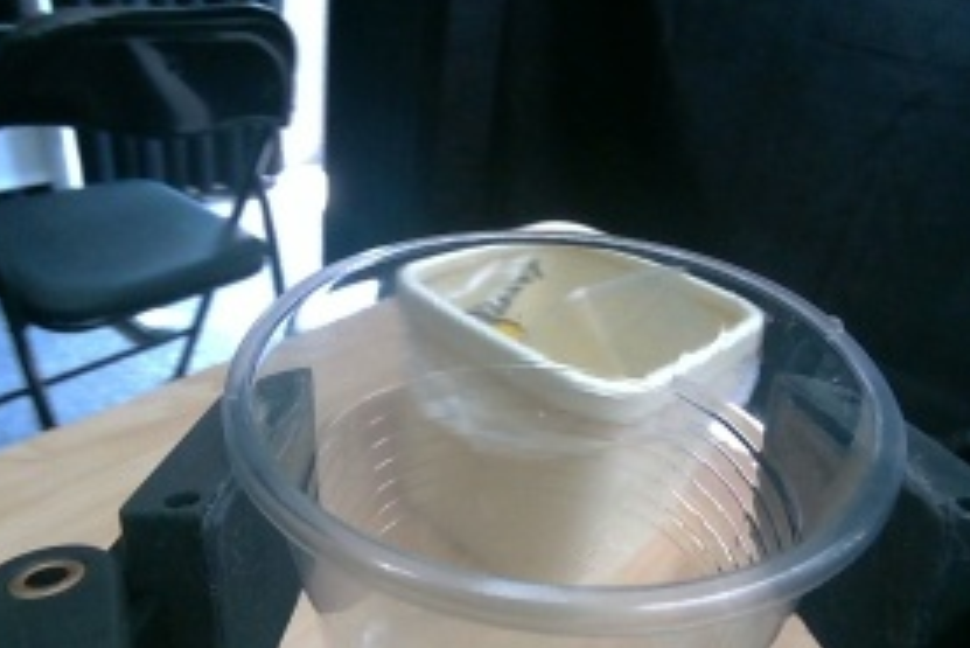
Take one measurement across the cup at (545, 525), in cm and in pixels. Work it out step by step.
True span ~ 5.3 cm
Edge pixels: (278, 525), (877, 525)
Span in pixels = 877 - 278 = 599 px
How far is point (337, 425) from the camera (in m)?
0.11
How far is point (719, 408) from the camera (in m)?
0.11
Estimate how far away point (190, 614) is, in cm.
7.4
